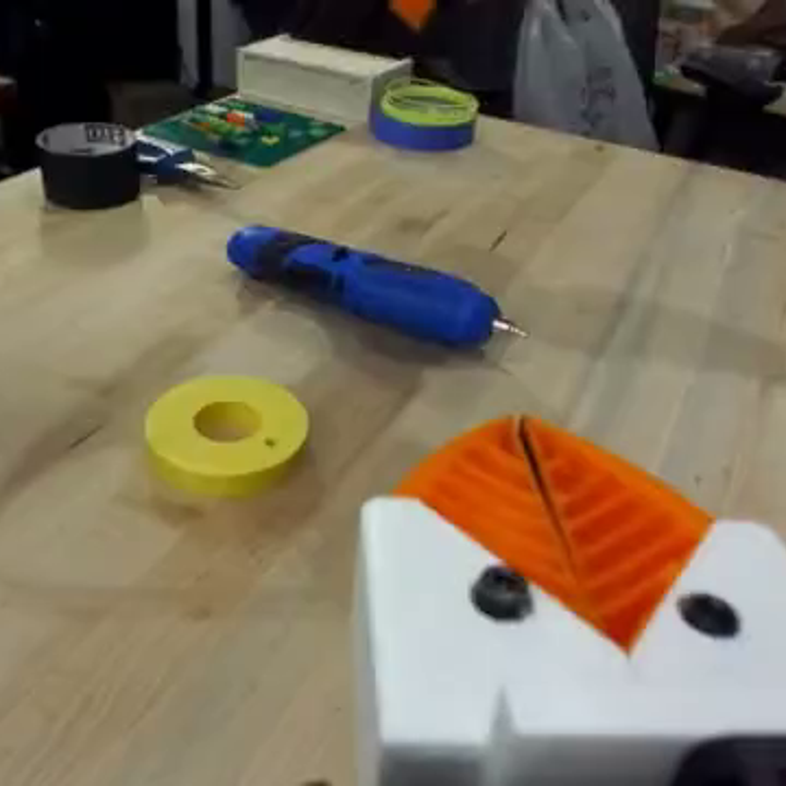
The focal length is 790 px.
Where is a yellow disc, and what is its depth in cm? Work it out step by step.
Location: (228, 422)
Endpoints: (147, 435), (306, 435)
Size in the image = 306 - 147 = 159 px
True size ~ 8.4 cm
Depth = focal length * true size / size in the image = 790 * 8.4 / 159 = 41.7 cm
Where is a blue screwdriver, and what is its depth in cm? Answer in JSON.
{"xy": [422, 302], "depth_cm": 51.7}
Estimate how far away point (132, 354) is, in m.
0.509
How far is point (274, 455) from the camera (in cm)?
41.3
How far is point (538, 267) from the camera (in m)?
0.645
